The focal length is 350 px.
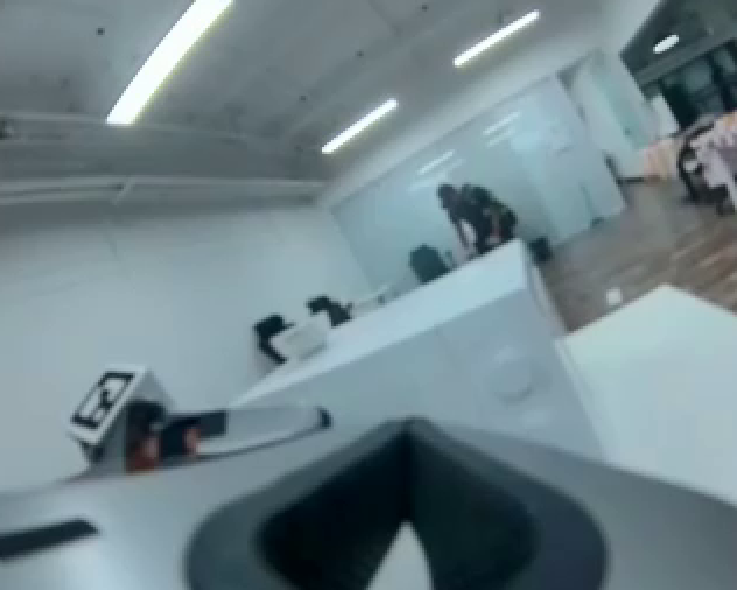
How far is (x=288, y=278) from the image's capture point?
480.6 centimetres

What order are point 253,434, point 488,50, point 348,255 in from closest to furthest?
point 253,434, point 488,50, point 348,255

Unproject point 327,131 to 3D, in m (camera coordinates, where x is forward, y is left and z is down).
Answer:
(5.521, 0.727, -2.734)

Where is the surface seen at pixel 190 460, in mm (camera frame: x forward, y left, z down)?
(203, 111, 104)

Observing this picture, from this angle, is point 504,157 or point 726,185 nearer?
point 726,185

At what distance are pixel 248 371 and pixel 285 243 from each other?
6.751 ft

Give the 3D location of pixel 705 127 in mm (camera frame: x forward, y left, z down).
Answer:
(2114, -3040, -1453)

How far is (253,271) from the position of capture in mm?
4341

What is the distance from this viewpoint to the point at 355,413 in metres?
0.437

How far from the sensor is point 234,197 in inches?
176.75

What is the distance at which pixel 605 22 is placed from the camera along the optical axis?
335.1 centimetres

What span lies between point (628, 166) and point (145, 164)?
6359mm

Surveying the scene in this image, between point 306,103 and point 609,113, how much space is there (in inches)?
183.83

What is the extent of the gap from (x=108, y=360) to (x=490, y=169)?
202.78 inches

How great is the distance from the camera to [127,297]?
2.956m

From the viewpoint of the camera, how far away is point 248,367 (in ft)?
12.367

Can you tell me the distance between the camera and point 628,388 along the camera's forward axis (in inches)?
17.09

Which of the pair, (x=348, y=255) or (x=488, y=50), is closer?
(x=488, y=50)

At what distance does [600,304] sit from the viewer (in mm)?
2392

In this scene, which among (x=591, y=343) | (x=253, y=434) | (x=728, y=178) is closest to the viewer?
(x=253, y=434)

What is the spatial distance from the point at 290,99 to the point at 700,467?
544.0cm

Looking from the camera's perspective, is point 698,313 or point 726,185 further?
point 726,185

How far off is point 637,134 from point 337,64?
4.662 metres
